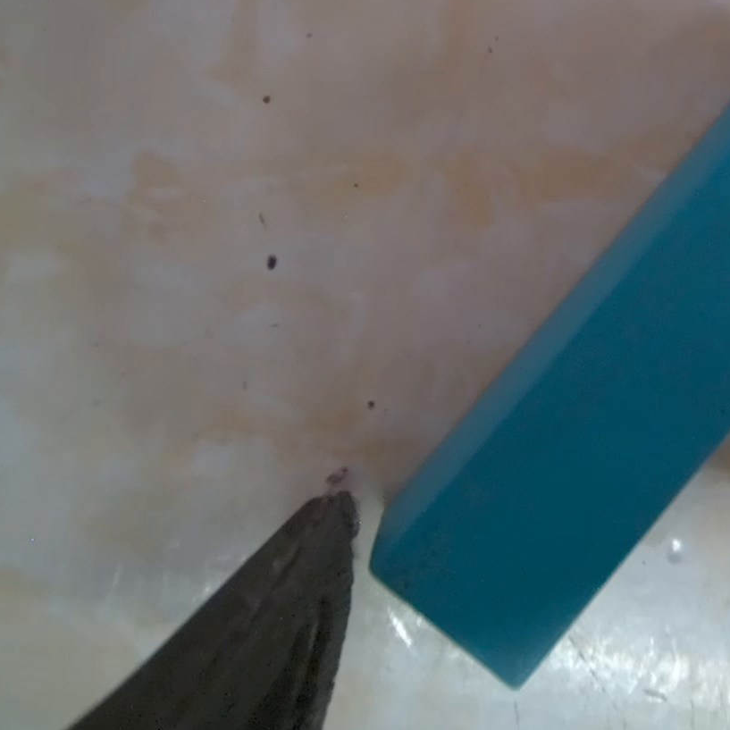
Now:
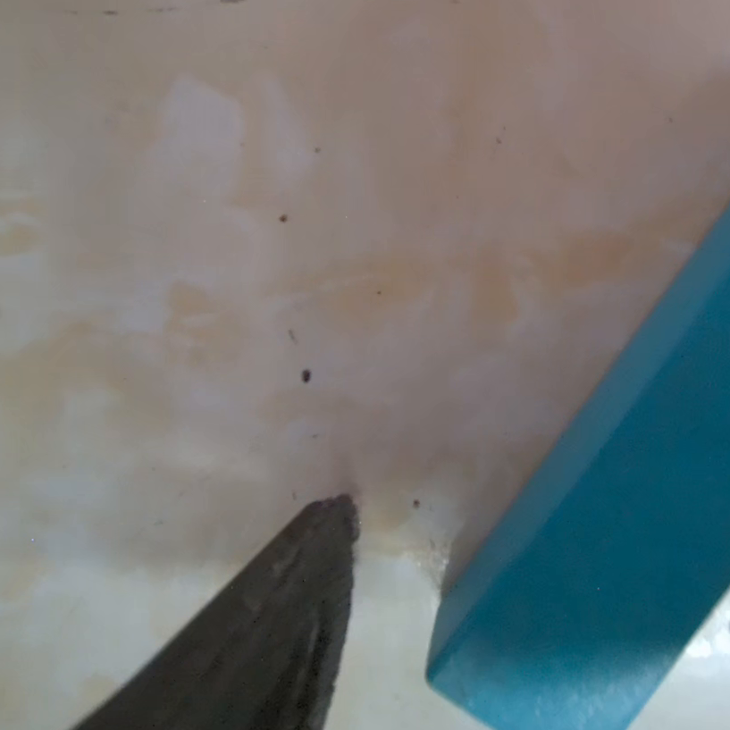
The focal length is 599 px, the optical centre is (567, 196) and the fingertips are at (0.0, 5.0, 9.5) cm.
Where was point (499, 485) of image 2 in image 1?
[457, 393]
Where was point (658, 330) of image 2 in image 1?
[628, 243]
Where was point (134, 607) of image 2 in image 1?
[58, 494]
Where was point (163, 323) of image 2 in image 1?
[126, 192]
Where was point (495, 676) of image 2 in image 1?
[436, 582]
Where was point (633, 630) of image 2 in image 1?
[572, 543]
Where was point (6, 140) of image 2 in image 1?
out of view
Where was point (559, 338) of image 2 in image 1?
[530, 250]
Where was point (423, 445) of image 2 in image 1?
[385, 346]
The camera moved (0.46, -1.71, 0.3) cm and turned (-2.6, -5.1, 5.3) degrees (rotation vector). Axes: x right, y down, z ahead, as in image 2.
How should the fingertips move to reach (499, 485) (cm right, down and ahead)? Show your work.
Match in image 1: (457, 393)
Lens distortion: small
With the camera's turn undone = (457, 393) rotated by (2.6, 5.1, -5.3) degrees = (529, 368)
Shift in y = 368 − 485 = -117 px
Pixels from centre = 368 − 196 = 172 px
Depth = (focal length × move down − pixels from centre × move ahead) ÷ shift = (599 × (-1.71) − 172 × 0.3) ÷ (-117) = (-1024.29 − 51.6) ÷ (-117) = -1075.89 ÷ (-117) = 9.2 cm
Right of the camera ≈ -1.0 cm
Down from the camera ≈ 4.1 cm
Offset = (right, down, depth) − fingertips = (-1.0, 4.1, 9.2) − (0.0, 5.0, 9.5) = (-1.0, -0.9, -0.3) cm
If I closed now, would that point be between the fingertips? yes
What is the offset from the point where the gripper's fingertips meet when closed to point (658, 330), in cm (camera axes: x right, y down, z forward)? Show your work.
Match in image 1: (628, 243)
Lens distortion: small
With the camera's turn undone = (628, 243) rotated by (2.6, 5.1, -5.3) degrees = (685, 208)
Shift in y = 208 − 330 = -122 px
Pixels from centre = 208 − 196 = 12 px
Depth = (focal length × move down − pixels from centre × move ahead) ÷ shift = (599 × (-1.71) − 12 × 0.3) ÷ (-122) = (-1024.29 − 3.6) ÷ (-122) = -1027.89 ÷ (-122) = 8.4 cm
Right of the camera = (x − centre x) × depth ÷ focal length = (658 − 567) × 8.4 ÷ 599 = 1.3 cm
Down from the camera = (y − centre y) × depth ÷ focal length = (330 − 196) × 8.4 ÷ 599 = 1.9 cm
Offset = (right, down, depth) − fingertips = (1.3, 1.9, 8.4) − (0.0, 5.0, 9.5) = (1.3, -3.1, -1.1) cm
If I closed now, would that point be between the fingertips? no
